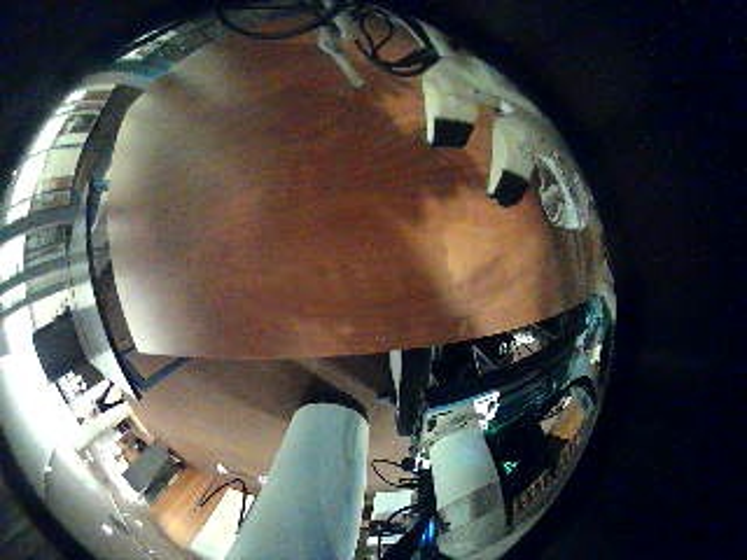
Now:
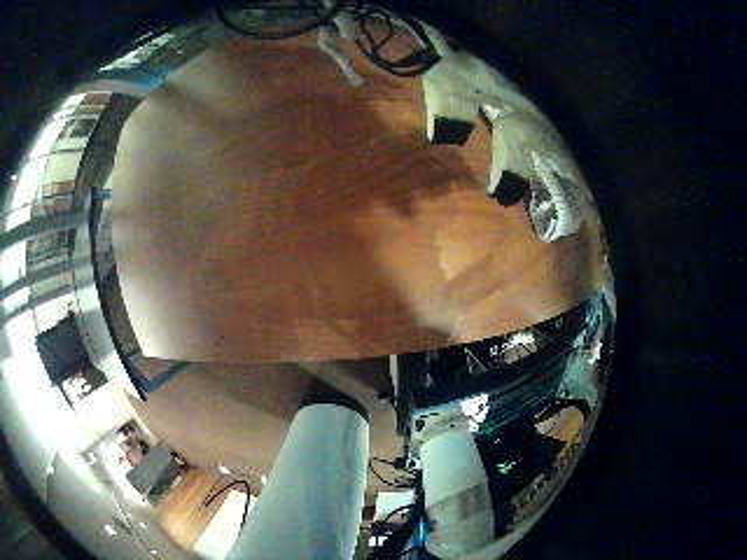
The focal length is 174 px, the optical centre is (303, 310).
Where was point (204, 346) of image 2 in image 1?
[202, 342]
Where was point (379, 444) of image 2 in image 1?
[379, 444]
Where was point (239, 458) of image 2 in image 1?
[236, 457]
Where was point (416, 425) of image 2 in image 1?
[428, 425]
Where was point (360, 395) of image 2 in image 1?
[360, 395]
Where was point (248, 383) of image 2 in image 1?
[246, 382]
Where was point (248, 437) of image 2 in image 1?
[245, 436]
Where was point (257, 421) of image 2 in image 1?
[255, 419]
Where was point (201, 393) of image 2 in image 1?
[198, 391]
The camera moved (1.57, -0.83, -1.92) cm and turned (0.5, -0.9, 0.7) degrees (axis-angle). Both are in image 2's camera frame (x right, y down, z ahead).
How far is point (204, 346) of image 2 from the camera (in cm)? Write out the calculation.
In image 1: (202, 342)
Lens distortion: too large to triangulate
Estimated depth ~ 19.8 cm
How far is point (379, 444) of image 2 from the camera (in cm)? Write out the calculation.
In image 1: (379, 444)
Lens distortion: too large to triangulate
Estimated depth ~ 112.1 cm
